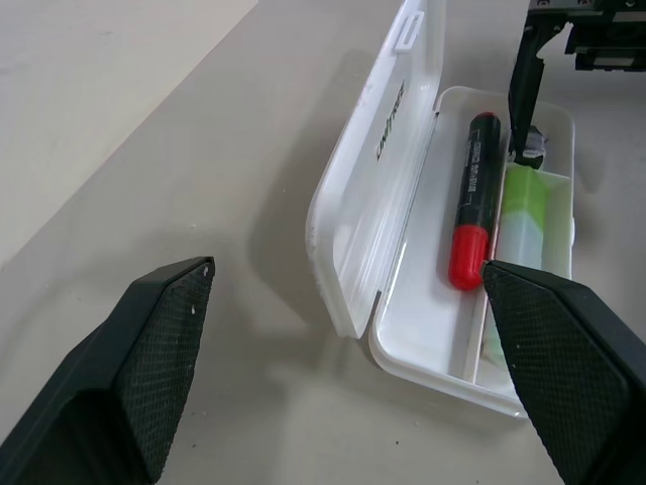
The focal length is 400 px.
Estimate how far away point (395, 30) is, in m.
0.155
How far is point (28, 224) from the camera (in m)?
0.248
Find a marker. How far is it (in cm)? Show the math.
Position in the image: (480, 177)
Edge pixels: (459, 198), (495, 204)
Apparent size = sqrt((495 - 459)^2 + (204 - 198)^2) = 36 px
True size: about 1.9 cm
Distance = focal length * true size / apparent size = 400 * 1.9 / 36 = 21.1 cm
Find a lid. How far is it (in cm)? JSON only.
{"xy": [380, 199], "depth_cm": 17.5}
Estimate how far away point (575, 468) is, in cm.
6.6
